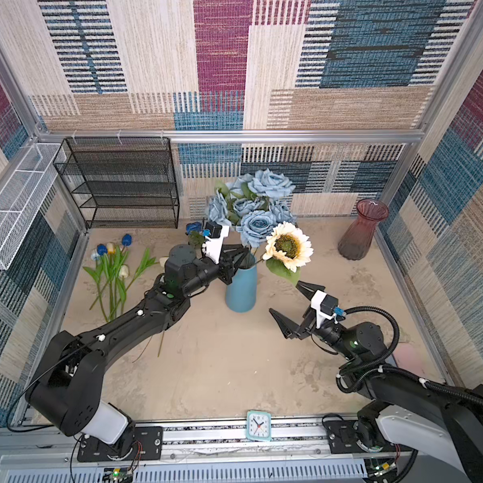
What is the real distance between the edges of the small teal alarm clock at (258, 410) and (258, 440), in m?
0.07
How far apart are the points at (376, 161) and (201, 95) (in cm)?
66.3
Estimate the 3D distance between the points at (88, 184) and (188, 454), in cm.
90.6
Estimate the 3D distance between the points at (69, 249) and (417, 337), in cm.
123.1
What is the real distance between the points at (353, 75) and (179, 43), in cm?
48.5
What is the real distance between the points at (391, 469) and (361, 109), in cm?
97.8
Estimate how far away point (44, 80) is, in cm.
84.5
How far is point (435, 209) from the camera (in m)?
0.95
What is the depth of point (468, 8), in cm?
75.5
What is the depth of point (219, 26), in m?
0.75
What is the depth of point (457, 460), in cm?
47.6
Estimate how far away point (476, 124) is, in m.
0.79
